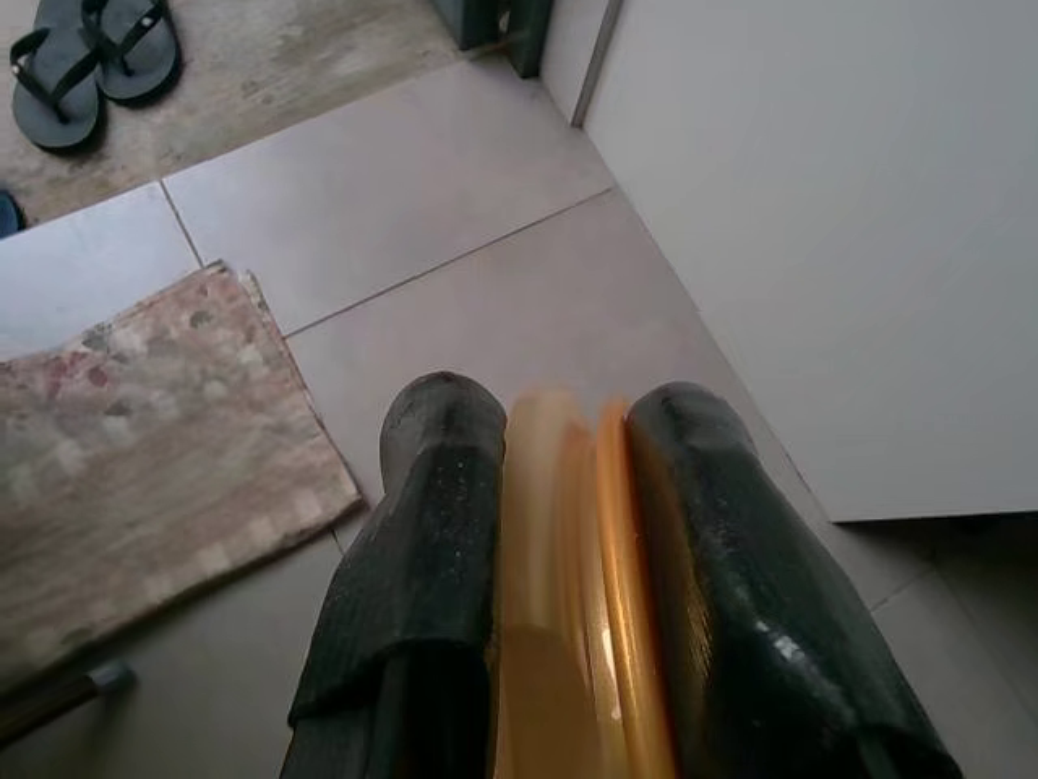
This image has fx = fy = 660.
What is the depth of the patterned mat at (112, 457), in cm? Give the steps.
True size ~ 30.6 cm
Opposite edges: (58, 348), (182, 596)
Size in pixels = sqrt((182 - 58)**2 + (596 - 348)**2) = 277 px
Depth = focal length * true size / size in pixels = 660 * 30.6 / 277 = 72.9 cm
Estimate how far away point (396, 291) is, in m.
0.784
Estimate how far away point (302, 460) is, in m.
0.714
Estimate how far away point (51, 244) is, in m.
0.745
